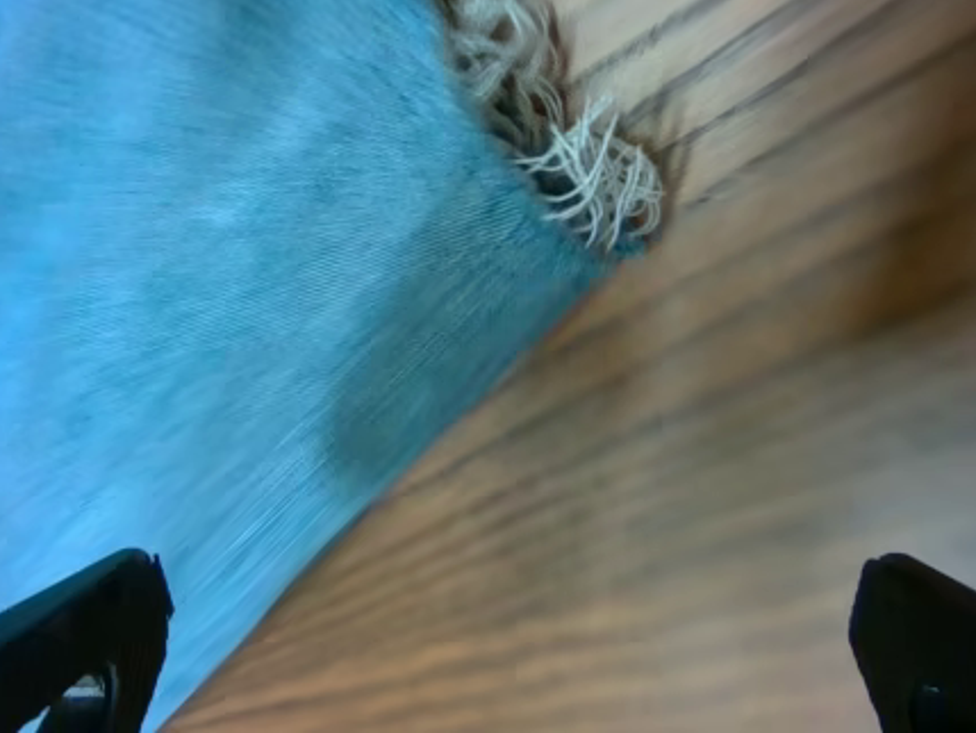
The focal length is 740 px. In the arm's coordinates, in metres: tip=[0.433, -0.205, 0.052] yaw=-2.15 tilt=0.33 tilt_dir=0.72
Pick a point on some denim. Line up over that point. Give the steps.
Denim: pixel (189, 262)
Where the gripper would land: (602, 404)
Error right in the image ≈ -0.096 m
Error up in the image ≈ 0.020 m
Image right, in the arm's axes = (cos(yaw), sin(yaw)) = (cos(-2.15), sin(-2.15)) = (-0.547, -0.837)
Image up, in the arm's axes = (-sin(yaw), cos(yaw)) = (0.837, -0.547)
Move = error right * image right + error up * image up = -0.096 * (-0.547, -0.837) + 0.020 * (0.837, -0.547) = (0.069, 0.069) m
New position = tip + move = (0.433, -0.205) + (0.069, 0.069) = (0.502, -0.136) m
Distance to move = sqrt(0.069^2 + 0.069^2) = 0.098 m
Lined up already (within 0.02 m)? 0.098 >= 0.02, so no
